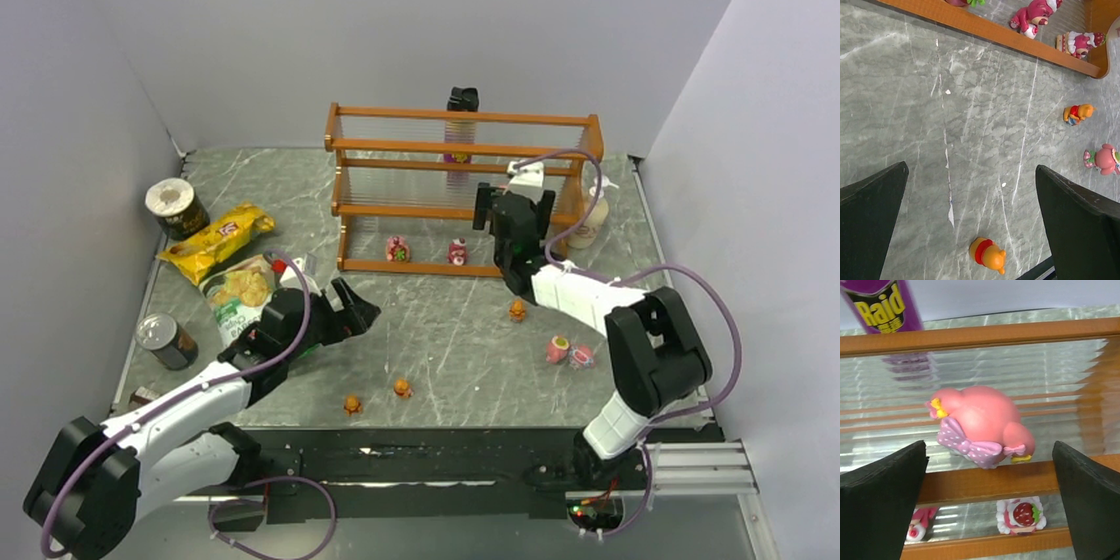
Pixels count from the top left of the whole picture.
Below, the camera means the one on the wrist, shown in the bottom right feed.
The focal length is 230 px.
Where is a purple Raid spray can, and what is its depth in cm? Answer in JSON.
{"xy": [885, 303], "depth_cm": 21.5}
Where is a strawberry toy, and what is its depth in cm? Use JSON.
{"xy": [1019, 515], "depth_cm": 21.4}
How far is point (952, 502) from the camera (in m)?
0.137
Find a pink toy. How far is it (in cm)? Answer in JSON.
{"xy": [917, 528], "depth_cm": 24.5}
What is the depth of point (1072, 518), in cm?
11.3
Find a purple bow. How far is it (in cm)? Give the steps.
Location: (955, 436)
Edges: (940, 427), (995, 459)
Span in the image = √((995 − 940)² + (459 − 427)²) = 64 px
Real span ≈ 2.9 cm
Distance = focal length × real span ÷ span in the image = 230 × 2.9 ÷ 64 = 10.4 cm
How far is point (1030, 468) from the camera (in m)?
0.146
